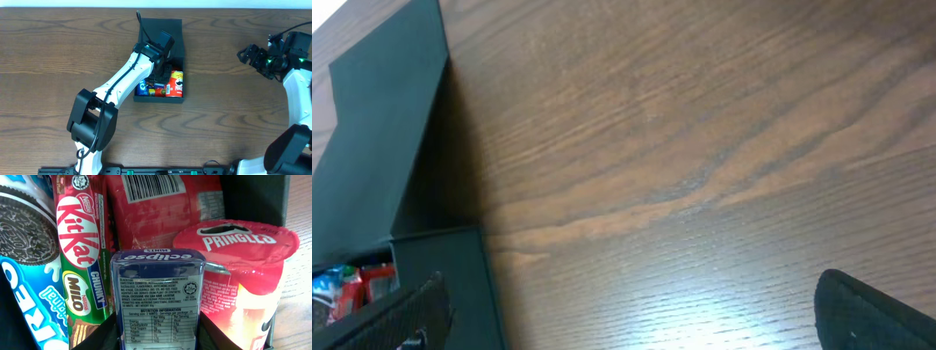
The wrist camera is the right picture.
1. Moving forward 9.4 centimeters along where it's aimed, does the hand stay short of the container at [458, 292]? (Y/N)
Y.
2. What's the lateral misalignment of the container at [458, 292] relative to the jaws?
13.4 centimeters to the left.
